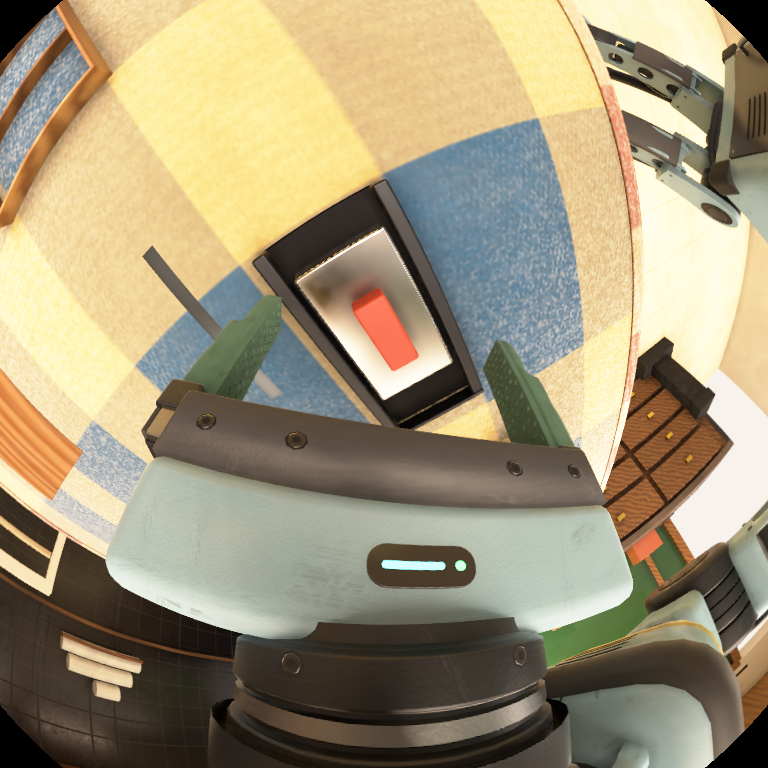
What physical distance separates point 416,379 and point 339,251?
0.11m

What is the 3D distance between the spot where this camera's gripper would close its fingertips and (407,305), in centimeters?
4.0

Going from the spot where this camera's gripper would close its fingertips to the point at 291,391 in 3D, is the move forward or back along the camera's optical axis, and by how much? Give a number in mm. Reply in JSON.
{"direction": "forward", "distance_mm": 76}

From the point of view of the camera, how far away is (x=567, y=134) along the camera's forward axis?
0.14 m

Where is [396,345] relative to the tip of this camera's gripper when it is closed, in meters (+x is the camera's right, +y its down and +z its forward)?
(0.005, 0.003, 0.029)

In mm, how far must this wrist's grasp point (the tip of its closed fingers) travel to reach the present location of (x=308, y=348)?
80

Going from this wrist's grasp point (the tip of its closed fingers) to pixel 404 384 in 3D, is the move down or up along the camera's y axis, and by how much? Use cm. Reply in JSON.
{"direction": "down", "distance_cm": 2.6}

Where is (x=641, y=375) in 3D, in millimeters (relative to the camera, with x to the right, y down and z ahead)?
(1741, -57, 1519)

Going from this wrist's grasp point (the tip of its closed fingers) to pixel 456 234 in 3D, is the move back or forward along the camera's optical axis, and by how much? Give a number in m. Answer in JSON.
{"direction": "forward", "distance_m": 0.027}

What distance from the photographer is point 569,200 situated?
0.17m

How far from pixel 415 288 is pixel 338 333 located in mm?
55

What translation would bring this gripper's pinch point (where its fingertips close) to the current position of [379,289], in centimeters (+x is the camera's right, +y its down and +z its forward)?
(-0.5, -2.8, 1.7)

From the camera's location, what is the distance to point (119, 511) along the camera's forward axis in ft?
0.93

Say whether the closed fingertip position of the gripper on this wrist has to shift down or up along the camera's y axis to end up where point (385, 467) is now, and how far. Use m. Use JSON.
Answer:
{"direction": "down", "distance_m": 0.043}

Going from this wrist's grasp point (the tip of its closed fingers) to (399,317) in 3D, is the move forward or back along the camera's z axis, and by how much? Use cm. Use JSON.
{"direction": "forward", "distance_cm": 3.5}

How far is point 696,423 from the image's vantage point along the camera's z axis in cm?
112.5

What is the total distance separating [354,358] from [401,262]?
2.72 inches

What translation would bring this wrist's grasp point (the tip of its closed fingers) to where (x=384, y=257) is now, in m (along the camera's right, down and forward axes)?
(-0.002, -0.046, 0.010)

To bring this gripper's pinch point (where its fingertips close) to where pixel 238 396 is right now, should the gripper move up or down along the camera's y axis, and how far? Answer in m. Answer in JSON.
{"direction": "down", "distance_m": 0.030}

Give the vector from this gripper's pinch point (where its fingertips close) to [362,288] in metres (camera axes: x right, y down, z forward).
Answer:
(-0.015, -0.030, 0.019)
